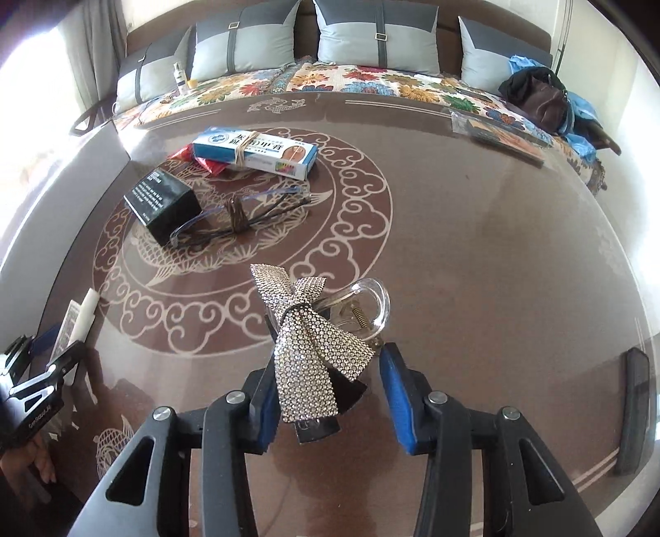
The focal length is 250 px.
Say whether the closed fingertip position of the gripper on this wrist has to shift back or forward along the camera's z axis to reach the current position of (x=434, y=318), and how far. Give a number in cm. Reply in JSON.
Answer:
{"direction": "forward", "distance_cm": 4.6}

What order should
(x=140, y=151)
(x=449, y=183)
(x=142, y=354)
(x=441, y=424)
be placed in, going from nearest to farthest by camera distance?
(x=441, y=424) → (x=142, y=354) → (x=449, y=183) → (x=140, y=151)

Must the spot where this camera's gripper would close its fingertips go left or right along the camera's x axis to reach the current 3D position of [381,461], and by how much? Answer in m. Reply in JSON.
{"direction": "right", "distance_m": 0.028}

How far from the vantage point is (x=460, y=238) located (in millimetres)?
214

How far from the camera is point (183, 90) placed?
0.728m

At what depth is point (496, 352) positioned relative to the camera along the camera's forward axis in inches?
6.28

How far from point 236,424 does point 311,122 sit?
389 millimetres

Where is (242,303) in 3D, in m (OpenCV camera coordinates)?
(-0.068, 0.015, 0.182)

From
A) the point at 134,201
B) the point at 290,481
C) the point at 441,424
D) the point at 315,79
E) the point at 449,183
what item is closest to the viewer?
the point at 441,424

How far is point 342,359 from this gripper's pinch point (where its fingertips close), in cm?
3.8

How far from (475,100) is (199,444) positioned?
1.112m

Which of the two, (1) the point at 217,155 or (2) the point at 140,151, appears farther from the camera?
(2) the point at 140,151

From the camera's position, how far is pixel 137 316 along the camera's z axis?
174 millimetres

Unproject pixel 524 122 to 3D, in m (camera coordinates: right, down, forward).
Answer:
(0.723, -0.610, 0.608)

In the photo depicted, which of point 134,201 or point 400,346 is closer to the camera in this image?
point 400,346

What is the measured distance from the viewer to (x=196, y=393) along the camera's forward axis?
14.7 centimetres

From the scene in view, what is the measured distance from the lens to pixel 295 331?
98 millimetres

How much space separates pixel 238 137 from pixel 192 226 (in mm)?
114

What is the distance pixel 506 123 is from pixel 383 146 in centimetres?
70.1

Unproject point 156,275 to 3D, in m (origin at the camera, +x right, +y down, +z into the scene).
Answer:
(-0.165, -0.007, 0.195)

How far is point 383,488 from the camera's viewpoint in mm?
118

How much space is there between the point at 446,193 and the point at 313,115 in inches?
9.97

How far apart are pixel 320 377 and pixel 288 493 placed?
10.2 centimetres

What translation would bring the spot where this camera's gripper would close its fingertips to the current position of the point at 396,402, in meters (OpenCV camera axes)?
(0.021, 0.006, -0.047)

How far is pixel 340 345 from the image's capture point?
95 millimetres

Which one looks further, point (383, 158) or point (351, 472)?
point (383, 158)

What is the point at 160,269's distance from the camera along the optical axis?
0.198 metres
